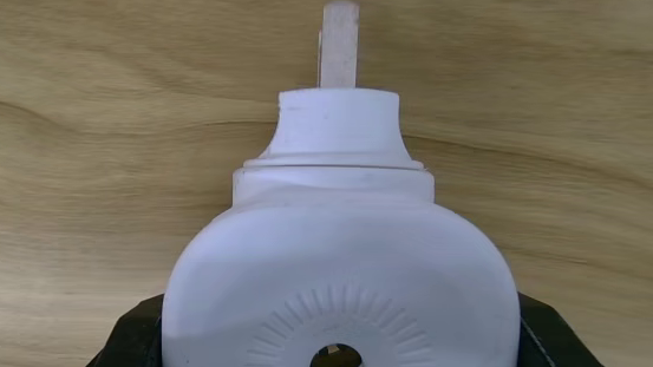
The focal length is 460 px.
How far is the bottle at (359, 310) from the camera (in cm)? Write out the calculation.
Actual size ≈ 5.6 cm
Endpoints: (163, 310), (518, 310)
Size in the image = 518 - 163 = 355 px
Distance = focal length × actual size / size in the image = 460 × 5.6 / 355 = 7.3 cm
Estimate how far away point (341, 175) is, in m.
0.073
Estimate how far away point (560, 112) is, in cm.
10.5
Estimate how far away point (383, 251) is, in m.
0.069
